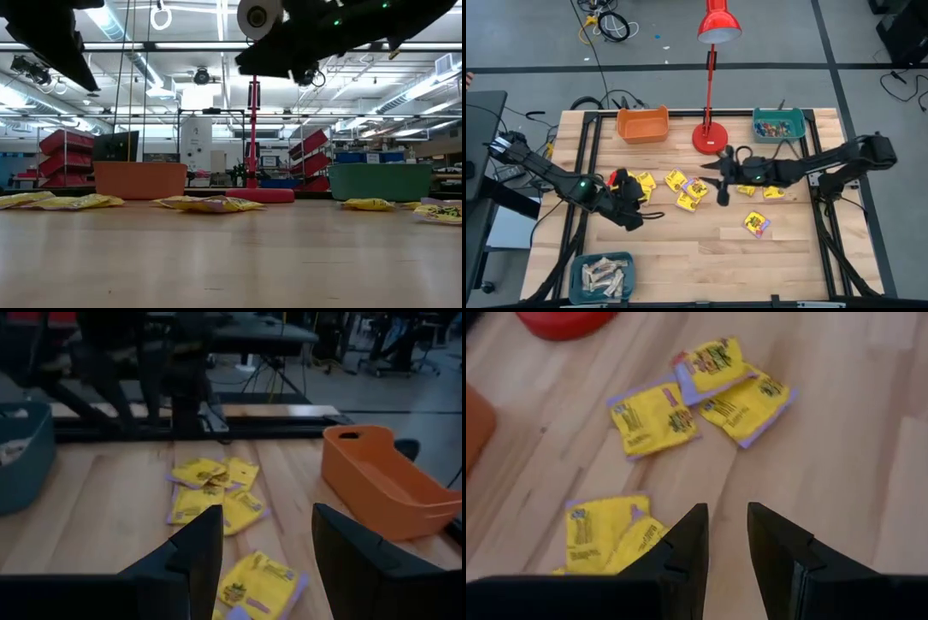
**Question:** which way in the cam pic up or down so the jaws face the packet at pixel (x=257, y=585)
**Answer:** down

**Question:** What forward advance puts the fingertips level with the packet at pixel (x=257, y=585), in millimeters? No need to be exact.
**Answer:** 137 mm

